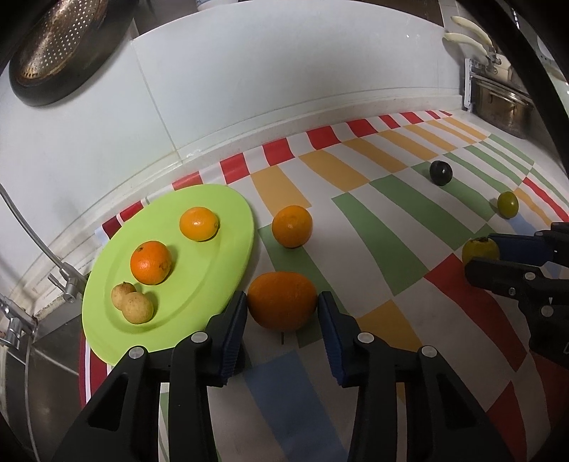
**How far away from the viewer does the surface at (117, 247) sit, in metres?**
0.216 metres

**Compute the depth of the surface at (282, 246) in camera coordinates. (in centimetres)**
17.8 centimetres

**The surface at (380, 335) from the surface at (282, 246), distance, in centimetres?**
10.2 centimetres

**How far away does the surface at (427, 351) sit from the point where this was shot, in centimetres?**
6.1 centimetres

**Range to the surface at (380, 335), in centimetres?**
11.3 centimetres

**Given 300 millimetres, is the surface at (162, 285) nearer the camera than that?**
Yes

